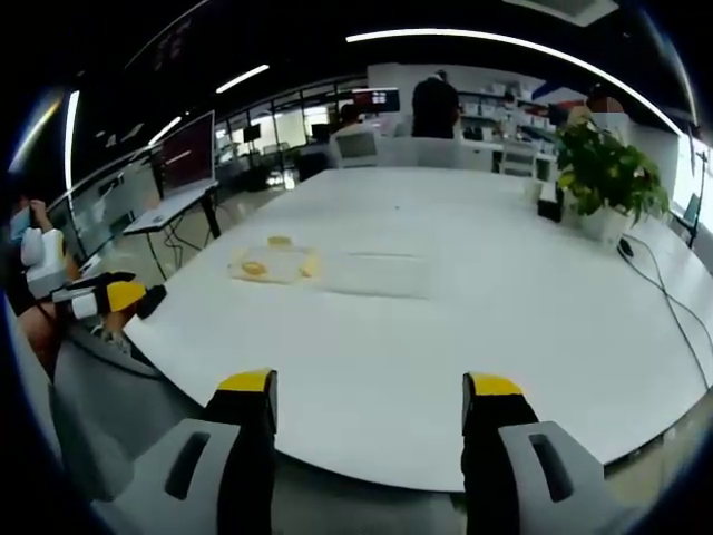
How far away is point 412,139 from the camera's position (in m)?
1.060

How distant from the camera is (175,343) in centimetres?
27.8

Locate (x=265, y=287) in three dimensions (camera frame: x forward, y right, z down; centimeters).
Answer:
(38.4, -17.6, 2.7)

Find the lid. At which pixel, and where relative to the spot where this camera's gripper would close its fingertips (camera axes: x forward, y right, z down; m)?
(377, 275), offset (0.251, 0.005, -0.048)

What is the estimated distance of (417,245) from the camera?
0.443 metres

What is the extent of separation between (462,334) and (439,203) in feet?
1.502

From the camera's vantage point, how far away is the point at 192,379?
0.747 ft

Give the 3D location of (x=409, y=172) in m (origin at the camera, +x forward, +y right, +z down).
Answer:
(0.995, 0.194, -0.450)

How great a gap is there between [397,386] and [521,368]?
0.480 feet

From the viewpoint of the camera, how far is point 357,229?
1.734ft

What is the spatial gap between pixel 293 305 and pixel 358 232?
0.785 feet

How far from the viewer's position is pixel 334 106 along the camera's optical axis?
4648 mm

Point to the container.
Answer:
(271, 266)

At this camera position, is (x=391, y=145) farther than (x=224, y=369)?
Yes

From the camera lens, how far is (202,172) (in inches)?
22.19

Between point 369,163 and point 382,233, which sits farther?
point 369,163

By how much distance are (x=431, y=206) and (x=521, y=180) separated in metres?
0.675

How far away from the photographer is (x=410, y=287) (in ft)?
1.146

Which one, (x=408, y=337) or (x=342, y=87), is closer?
(x=408, y=337)
